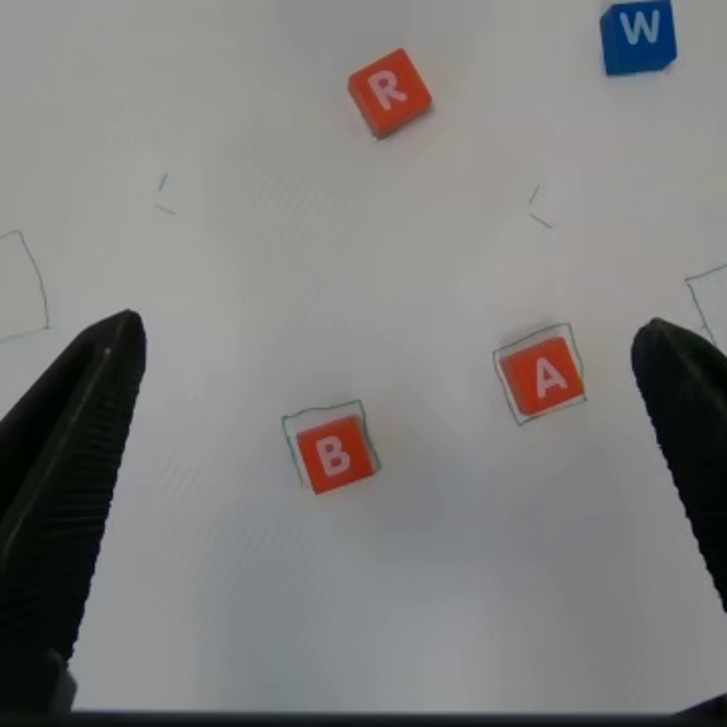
The range from the camera to the block at pixel (388, 89) is 30.8 cm.
The breadth of the block at pixel (388, 89) is about 3.2 cm.
